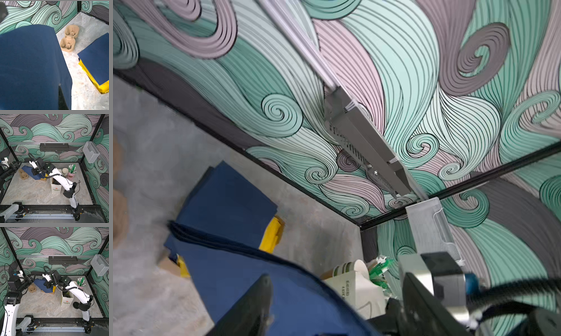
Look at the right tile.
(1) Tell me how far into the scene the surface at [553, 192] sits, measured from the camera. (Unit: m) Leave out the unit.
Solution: 0.691
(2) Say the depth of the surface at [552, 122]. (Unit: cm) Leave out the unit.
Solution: 67.0
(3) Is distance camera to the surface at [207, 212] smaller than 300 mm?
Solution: no
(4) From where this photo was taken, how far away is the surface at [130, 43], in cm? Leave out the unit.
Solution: 44.8
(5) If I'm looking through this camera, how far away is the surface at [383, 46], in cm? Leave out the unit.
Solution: 48.3
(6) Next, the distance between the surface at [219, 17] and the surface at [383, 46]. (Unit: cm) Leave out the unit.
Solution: 38.4
